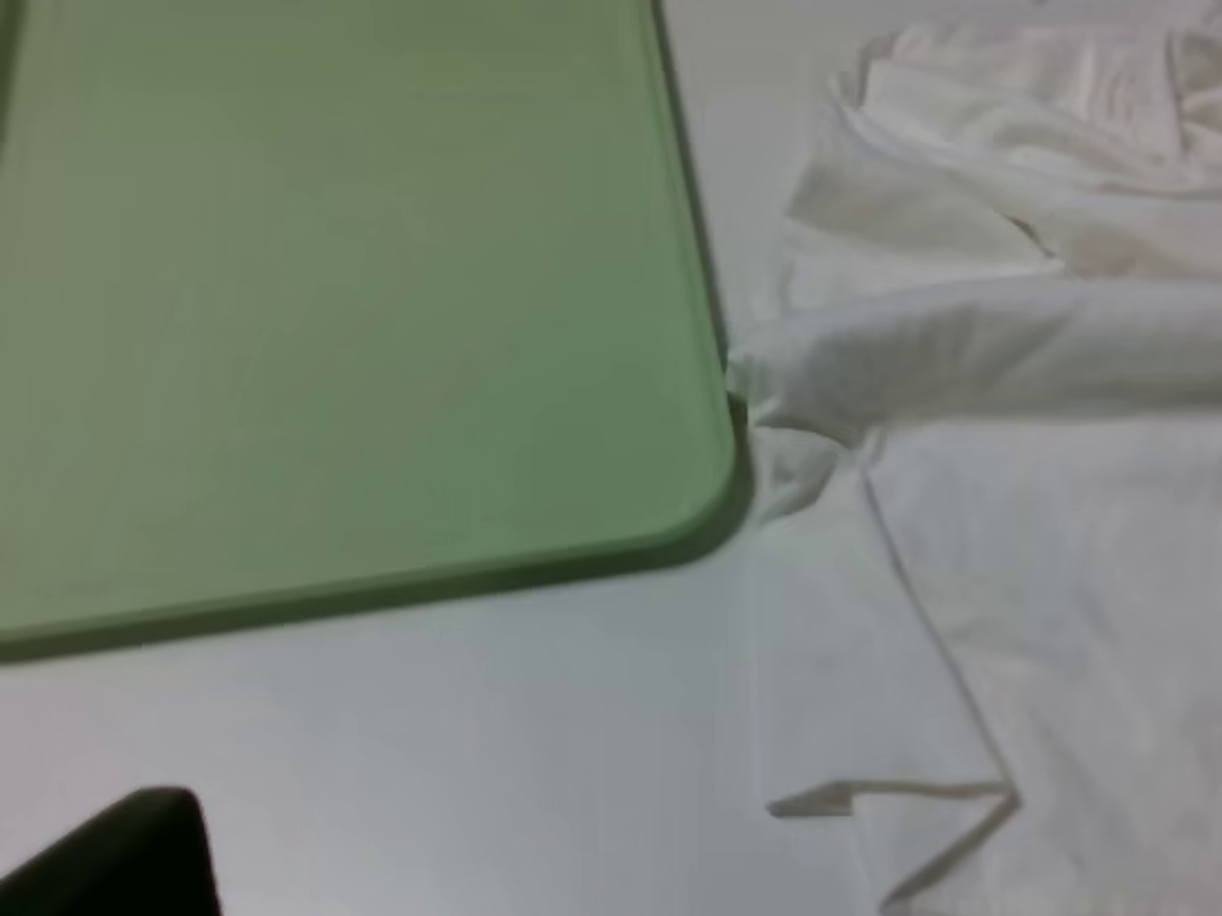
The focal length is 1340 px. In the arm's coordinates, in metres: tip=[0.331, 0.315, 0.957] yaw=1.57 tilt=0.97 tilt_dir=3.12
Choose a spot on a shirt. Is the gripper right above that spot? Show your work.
Shirt: at (1110, 557)
Spot straight below the gripper: below the image
Gap right in the image ≈ 0.124 m
Gap up in the image ≈ 0.175 m
Image right, in the arm's axes = (cos(yaw), sin(yaw)) = (cos(1.57), sin(1.57)) = (0.001, 1.000)
Image up, in the arm's axes = (-sin(yaw), cos(yaw)) = (-1.000, 0.001)
Move = gap right · image right + gap up · image up = 0.124 · (0.001, 1.000) + 0.175 · (-1.000, 0.001) = (-0.175, 0.124) m
Goal = tip + move = (0.331, 0.315) + (-0.175, 0.124) = (0.156, 0.439) m
Distance to move = √((-0.175)² + 0.124²) = 0.214 m
Lined up (within 0.02 m)? 0.214 ≥ 0.02, so no
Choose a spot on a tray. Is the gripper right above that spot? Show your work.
Tray: at (335, 291)
Spot straight below the gripper: below the image
Gap right in the image ≈ -0.126 m
Gap up in the image ≈ 0.279 m
Image right, in the arm's axes = (cos(yaw), sin(yaw)) = (cos(1.57), sin(1.57)) = (0.001, 1.000)
Image up, in the arm's axes = (-sin(yaw), cos(yaw)) = (-1.000, 0.001)
Move = gap right · image right + gap up · image up = -0.126 · (0.001, 1.000) + 0.279 · (-1.000, 0.001) = (-0.279, -0.126) m
Goal = tip + move = (0.331, 0.315) + (-0.279, -0.126) = (0.052, 0.189) m
Distance to move = √((-0.279)² + (-0.126)²) = 0.306 m
Lined up (within 0.02 m)? 0.306 ≥ 0.02, so no
